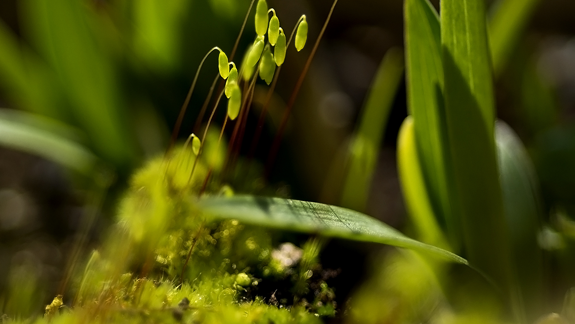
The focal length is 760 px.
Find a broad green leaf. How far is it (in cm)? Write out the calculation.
Position in the image: (315, 221)
Endpoints: (200, 199), (466, 261)
Size in pixels = √((466 − 200)² + (261 − 199)²) = 273 px
True size ≈ 2.1 cm
Depth = focal length × true size / size in pixels = 760 × 2.1 / 273 = 5.8 cm
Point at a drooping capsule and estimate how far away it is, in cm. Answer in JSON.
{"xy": [267, 65], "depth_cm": 6.2}
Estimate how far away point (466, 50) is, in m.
0.07
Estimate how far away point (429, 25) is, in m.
0.08
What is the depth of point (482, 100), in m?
0.07
